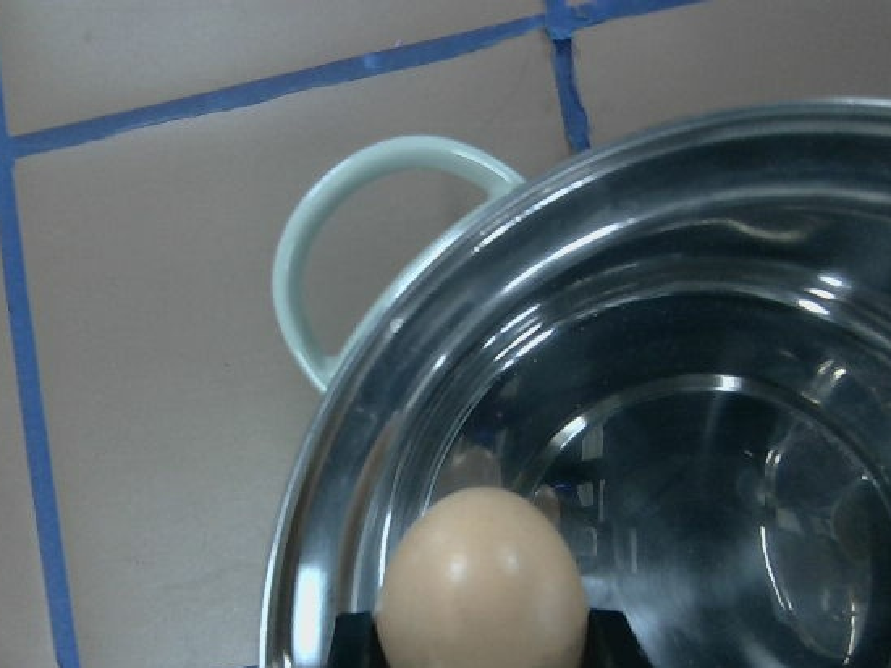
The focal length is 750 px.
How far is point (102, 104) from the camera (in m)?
0.32
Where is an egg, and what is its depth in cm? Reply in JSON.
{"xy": [482, 607], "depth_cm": 13.8}
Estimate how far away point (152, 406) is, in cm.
31.0
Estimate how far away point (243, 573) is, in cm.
30.3
